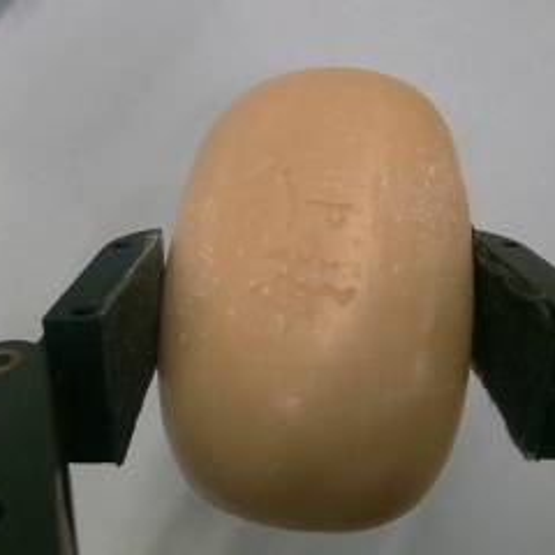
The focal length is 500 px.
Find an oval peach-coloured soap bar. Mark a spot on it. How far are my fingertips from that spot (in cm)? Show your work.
Where the fingertips would meet: at (299, 256), depth ≈ 10.8 cm
Oval peach-coloured soap bar: at (315, 301), depth ≈ 8.1 cm
Forward = object depth - fingertip depth = 8.1 - 10.8 = -2.7 cm
Right of the fingertips ≈ 0.1 cm
Down from the fingertips ≈ 0.8 cm
Total distance = √(forward² + right² + down²) = √((-2.7)² + 0.1² + 0.8²) = 2.8 cm
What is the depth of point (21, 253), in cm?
16.3
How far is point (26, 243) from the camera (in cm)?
16.3
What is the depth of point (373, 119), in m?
0.093
